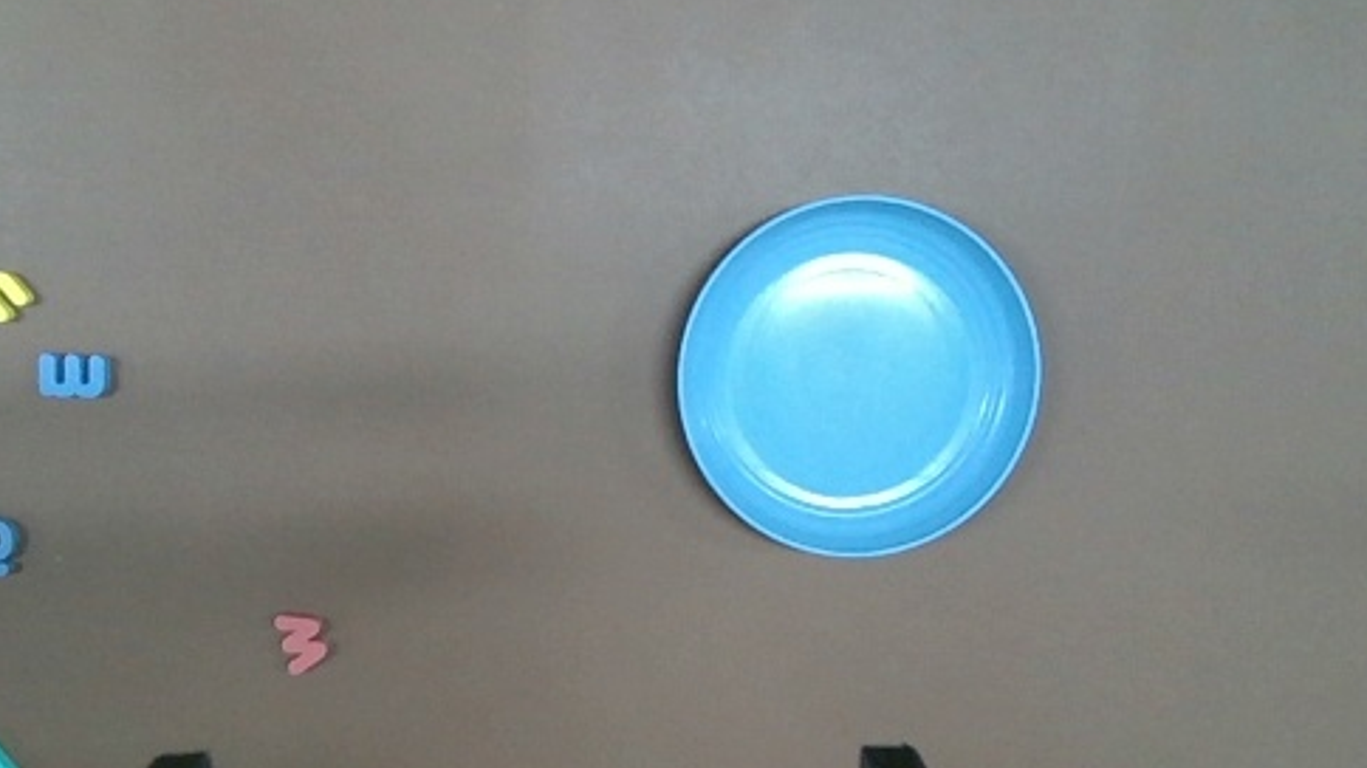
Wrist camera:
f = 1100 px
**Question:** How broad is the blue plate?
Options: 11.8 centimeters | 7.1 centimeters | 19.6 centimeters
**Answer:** 19.6 centimeters

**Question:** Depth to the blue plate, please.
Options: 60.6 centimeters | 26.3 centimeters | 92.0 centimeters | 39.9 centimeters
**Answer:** 60.6 centimeters

